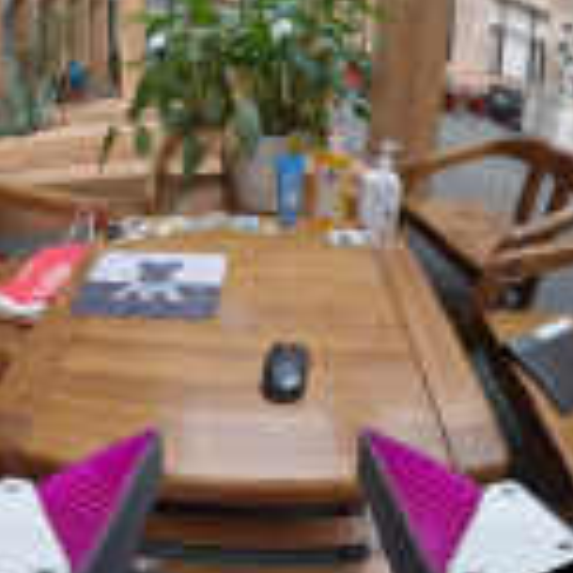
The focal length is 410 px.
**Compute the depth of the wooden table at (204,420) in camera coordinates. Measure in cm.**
Roughly 47.0 cm.

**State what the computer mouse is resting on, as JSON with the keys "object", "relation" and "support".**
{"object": "computer mouse", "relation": "on", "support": "wooden table"}

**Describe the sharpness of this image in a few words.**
Blurry and low resolution.

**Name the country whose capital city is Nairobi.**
Kenya

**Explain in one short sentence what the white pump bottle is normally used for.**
It is normally used to dispense a liquid such as soap or lotion.

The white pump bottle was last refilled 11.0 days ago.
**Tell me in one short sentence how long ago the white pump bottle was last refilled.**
The white pump bottle was last refilled 11.0 days ago.

